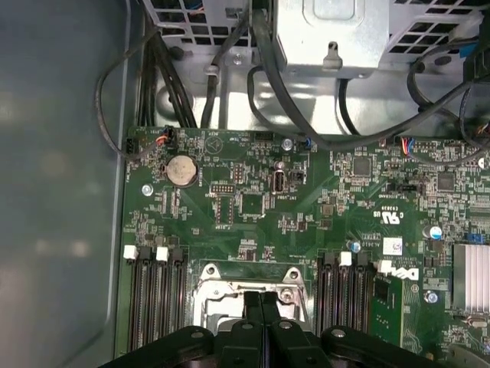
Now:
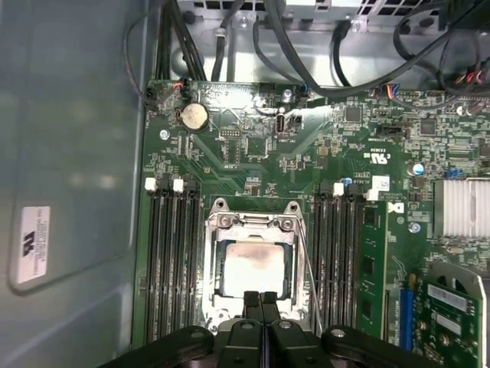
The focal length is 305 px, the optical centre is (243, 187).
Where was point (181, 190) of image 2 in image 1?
[165, 259]
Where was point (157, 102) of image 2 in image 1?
[138, 155]
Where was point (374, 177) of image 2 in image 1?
[384, 239]
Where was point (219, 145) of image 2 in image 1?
[209, 202]
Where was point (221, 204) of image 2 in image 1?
[212, 270]
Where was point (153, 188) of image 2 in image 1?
[133, 256]
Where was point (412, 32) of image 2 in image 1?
[426, 70]
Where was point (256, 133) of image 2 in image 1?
[251, 188]
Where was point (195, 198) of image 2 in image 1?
[182, 267]
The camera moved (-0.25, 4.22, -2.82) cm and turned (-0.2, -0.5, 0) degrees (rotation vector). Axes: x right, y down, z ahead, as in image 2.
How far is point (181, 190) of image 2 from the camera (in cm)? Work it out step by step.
In image 1: (165, 259)
Lens distortion: small
With the camera's turn undone = (165, 259) rotated by (0.2, 0.5, 0) degrees = (168, 258)
Shift in y = 258 - 190 = 68 px
Pixels from centre = 258 - 187 = 71 px
Depth = (focal length * move down - pixels from centre * move ahead) / shift = (305 * 4.22 - 71 * (-2.82)) / 68 = (1287.1 - (-200.22)) / 68 = 1487.32 / 68 = 21.9 cm
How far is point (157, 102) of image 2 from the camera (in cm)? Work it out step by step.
In image 1: (138, 155)
Lens distortion: small
With the camera's turn undone = (138, 155) rotated by (0.2, 0.5, 0) degrees = (141, 154)
Shift in y = 154 - 102 = 52 px
Pixels from centre = 154 - 187 = -33 px
Depth = (focal length * move down - pixels from centre * move ahead) / shift = (305 * 4.22 - (-33) * (-2.82)) / 52 = (1287.1 - 93.06) / 52 = 1194.04 / 52 = 23.0 cm
